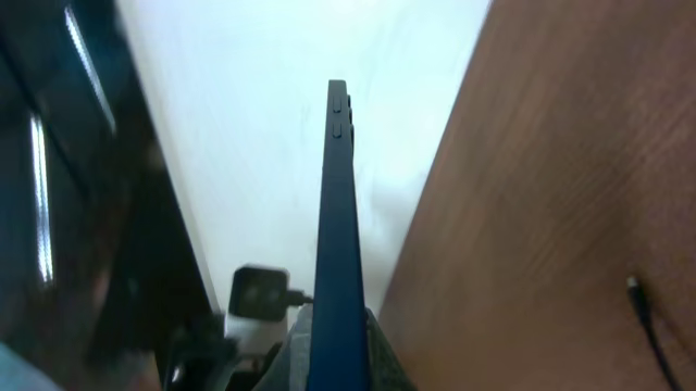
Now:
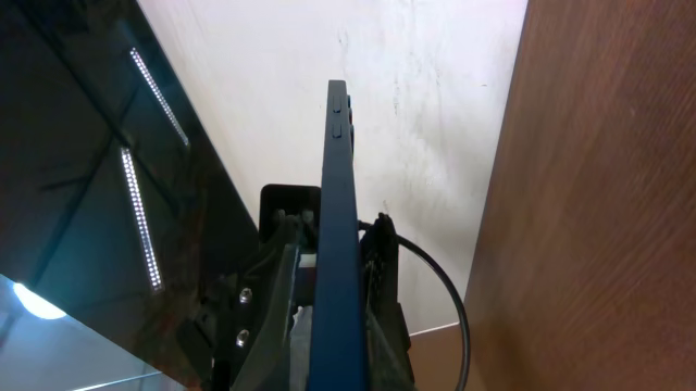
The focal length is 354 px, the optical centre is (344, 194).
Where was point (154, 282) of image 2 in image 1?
[44, 273]
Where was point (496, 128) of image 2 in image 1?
[418, 194]
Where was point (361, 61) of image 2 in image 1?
[319, 124]
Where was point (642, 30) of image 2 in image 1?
[520, 165]
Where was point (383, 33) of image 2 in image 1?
hidden
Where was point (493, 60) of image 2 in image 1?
[424, 143]
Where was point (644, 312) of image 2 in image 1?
[496, 362]
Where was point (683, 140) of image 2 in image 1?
[532, 247]
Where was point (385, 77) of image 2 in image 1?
hidden
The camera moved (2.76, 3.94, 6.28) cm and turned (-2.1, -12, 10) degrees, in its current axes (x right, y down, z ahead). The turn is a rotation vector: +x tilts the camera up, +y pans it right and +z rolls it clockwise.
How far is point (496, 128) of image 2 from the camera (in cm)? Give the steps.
Match in image 1: (418, 194)
Lens distortion: small
With the camera's turn undone = (418, 194) rotated by (2.1, 12, -10) degrees = (498, 160)
Shift in y = 160 - 128 = 32 px
Pixels from centre = 160 - 194 = -34 px
Depth = (focal length · move down - pixels from centre · move ahead) / shift = (354 · 3.94 - (-34) · 6.28) / 32 = (1394.76 - (-213.52)) / 32 = 1608.28 / 32 = 50.3 cm
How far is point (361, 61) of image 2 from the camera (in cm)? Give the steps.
Match in image 1: (319, 124)
Lens distortion: small
With the camera's turn undone = (319, 124) rotated by (2.1, 12, -10) degrees = (380, 109)
Shift in y = 109 - 61 = 48 px
Pixels from centre = 109 - 194 = -85 px
Depth = (focal length · move down - pixels from centre · move ahead) / shift = (354 · 3.94 - (-85) · 6.28) / 48 = (1394.76 - (-533.8)) / 48 = 1928.56 / 48 = 40.2 cm
